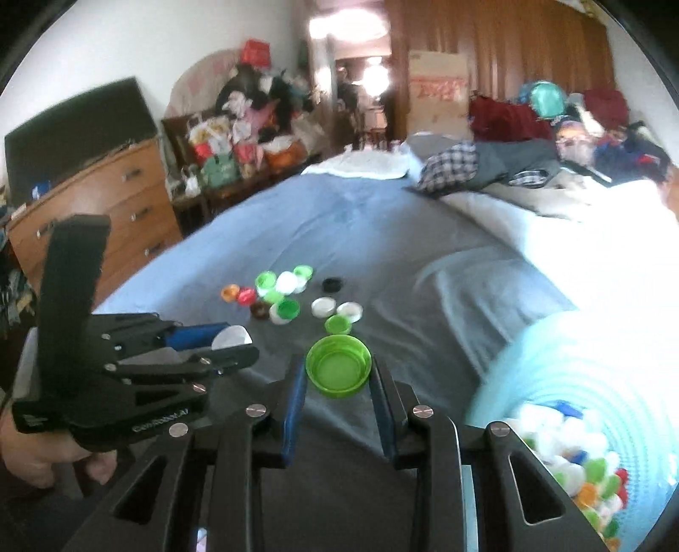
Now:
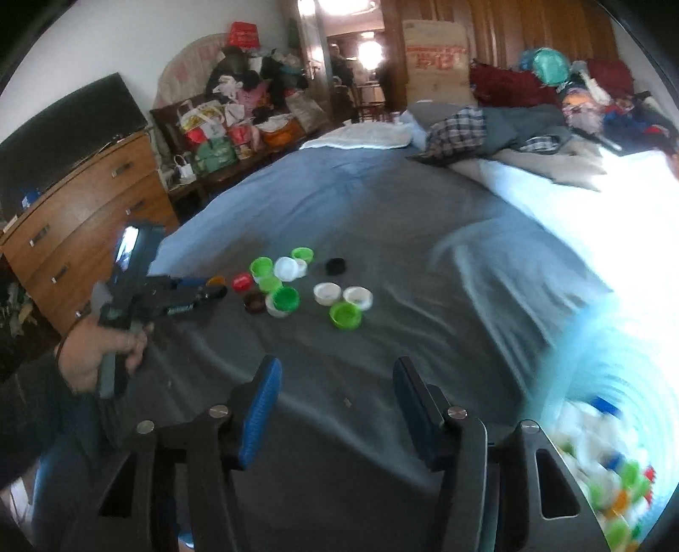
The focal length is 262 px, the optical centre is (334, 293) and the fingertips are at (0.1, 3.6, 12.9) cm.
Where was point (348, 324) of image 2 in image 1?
[340, 333]
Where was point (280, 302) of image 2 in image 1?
[282, 312]
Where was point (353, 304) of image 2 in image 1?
[346, 317]
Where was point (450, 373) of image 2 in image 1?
[426, 377]
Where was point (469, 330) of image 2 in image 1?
[445, 344]
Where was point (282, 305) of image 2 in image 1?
[283, 314]
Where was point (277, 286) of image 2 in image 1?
[280, 298]
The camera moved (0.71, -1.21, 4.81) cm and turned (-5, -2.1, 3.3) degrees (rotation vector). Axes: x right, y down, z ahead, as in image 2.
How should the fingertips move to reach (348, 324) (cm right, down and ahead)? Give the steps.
In image 1: (340, 333)
Lens distortion: small
Without the rotation = (340, 333) rotated by (5, 2.1, -3.3) degrees = (351, 309)
Disparity in y = 309 - 324 = -15 px
Pixels from centre = 309 - 293 = 16 px
Depth = (focal length · move down - pixels from centre · move ahead) / disparity = (262 · (-1.21) - 16 · 4.81) / (-15) = (-317.02 - 76.96) / (-15) = -393.98 / (-15) = 26.3 cm
Right of the camera = (x - centre x) · depth / focal length = (348 - 334) · 26.3 / 262 = 1.4 cm
Down from the camera = (y - centre y) · depth / focal length = (324 - 293) · 26.3 / 262 = 3.1 cm
Offset = (right, down, depth) - fingertips = (1.4, 3.1, 26.3) - (0.1, 3.6, 12.9) = (1.3, -0.5, 13.4) cm
Between the fingers? no
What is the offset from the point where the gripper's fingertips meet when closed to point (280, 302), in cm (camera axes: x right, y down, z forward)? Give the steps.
In image 1: (282, 312)
Lens distortion: small
Without the rotation = (282, 312) rotated by (5, 2.1, -3.3) degrees = (293, 292)
Disparity in x = 293 - 280 = 13 px
Pixels from centre = 293 - 334 = -41 px
Depth = (focal length · move right - pixels from centre · move ahead) / disparity = (262 · 0.71 - (-41) · 4.81) / 13 = (186.02 - (-197.21)) / 13 = 383.23 / 13 = 29.5 cm
Right of the camera = (x - centre x) · depth / focal length = (280 - 334) · 29.5 / 262 = -6.1 cm
Down from the camera = (y - centre y) · depth / focal length = (302 - 293) · 29.5 / 262 = 1.0 cm
Offset = (right, down, depth) - fingertips = (-6.1, 1.0, 29.5) - (0.1, 3.6, 12.9) = (-6.2, -2.6, 16.6) cm
Between the fingers? no
